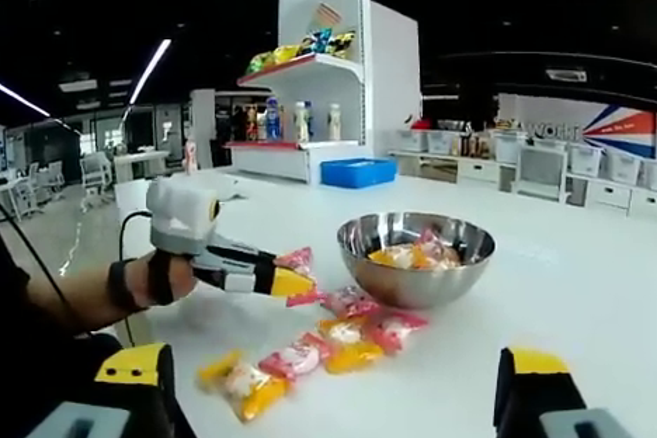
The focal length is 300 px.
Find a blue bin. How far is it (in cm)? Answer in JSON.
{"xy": [358, 171], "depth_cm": 108.2}
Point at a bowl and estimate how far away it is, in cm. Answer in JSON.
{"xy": [417, 273], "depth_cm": 27.0}
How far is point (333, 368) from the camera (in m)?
0.251
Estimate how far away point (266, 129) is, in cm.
138.8
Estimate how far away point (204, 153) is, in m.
6.972
